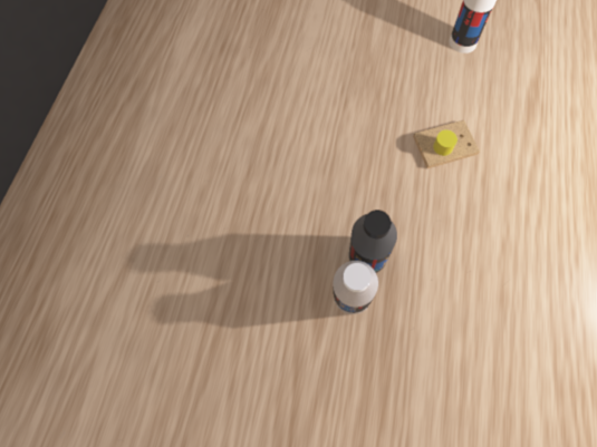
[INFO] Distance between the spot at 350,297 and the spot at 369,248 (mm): 60 mm
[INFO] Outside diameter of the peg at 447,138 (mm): 30 mm
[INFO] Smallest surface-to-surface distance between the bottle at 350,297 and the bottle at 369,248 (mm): 5 mm
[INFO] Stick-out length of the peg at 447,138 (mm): 26 mm
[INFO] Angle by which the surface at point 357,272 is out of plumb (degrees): 90°
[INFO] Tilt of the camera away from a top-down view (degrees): 20°
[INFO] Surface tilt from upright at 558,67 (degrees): 90°
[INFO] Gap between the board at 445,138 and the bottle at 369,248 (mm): 137 mm
